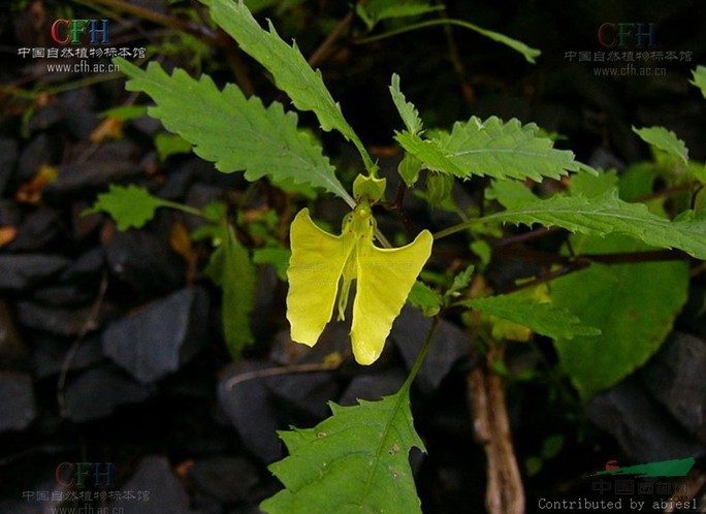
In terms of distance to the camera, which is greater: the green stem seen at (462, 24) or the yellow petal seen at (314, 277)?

green stem

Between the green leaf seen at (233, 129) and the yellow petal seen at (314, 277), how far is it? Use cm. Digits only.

5

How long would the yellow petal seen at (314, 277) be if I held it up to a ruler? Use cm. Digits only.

3

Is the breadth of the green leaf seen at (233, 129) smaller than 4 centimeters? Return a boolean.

True

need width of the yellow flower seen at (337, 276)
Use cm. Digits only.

4

